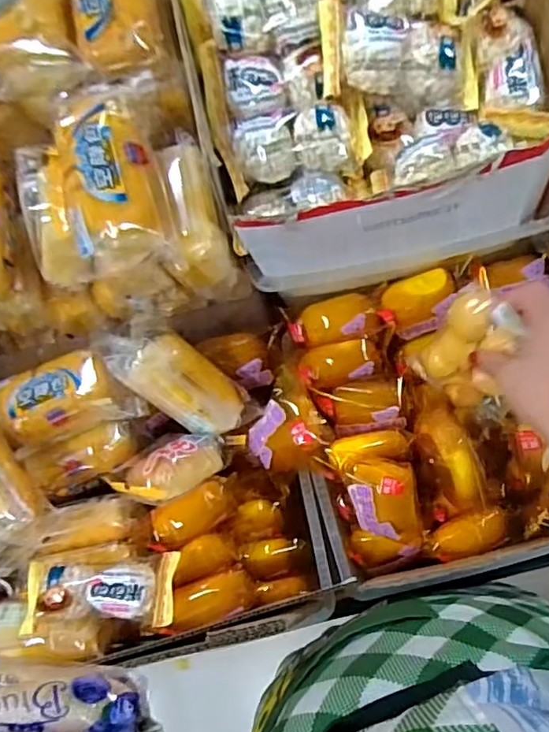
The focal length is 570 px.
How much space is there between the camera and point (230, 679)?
1230 millimetres

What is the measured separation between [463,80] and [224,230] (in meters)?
0.230

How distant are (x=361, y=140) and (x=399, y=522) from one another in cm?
31.8

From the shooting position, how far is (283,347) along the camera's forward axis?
0.630 meters

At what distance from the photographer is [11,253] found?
1.880ft

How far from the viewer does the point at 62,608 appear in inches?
19.31

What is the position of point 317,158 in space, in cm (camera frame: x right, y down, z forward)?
(4.3, -15.0, 51.1)

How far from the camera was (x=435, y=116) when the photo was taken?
0.516 metres

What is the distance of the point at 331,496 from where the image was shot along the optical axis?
566mm

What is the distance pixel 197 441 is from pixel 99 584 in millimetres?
152

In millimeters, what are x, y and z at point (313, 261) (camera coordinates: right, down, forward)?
(41, -79, 541)

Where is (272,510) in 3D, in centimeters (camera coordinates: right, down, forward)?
(0.2, 15.7, 58.2)

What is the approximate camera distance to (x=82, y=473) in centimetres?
59.2

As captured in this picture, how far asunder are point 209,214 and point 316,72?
13.8 centimetres

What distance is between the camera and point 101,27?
1.685 ft

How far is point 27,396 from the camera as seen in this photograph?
55.5 cm
